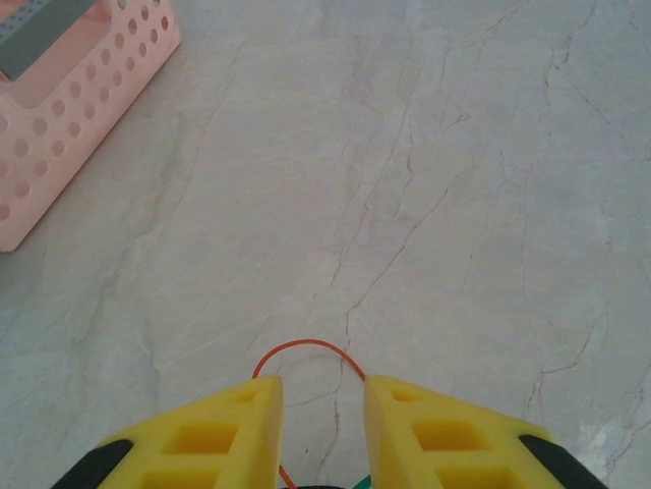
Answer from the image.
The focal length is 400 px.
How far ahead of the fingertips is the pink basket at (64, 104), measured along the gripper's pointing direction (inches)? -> Still 6.0 in.
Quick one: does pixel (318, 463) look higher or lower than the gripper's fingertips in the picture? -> In the picture, pixel (318, 463) appears lower than the gripper's fingertips.
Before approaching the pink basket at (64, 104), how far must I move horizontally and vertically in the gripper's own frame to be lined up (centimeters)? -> The sideways and vertical offset from the gripper's axis to the pink basket at (64, 104) is 13.6 cm left and 4.8 cm up.
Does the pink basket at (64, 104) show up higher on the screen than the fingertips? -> Yes.
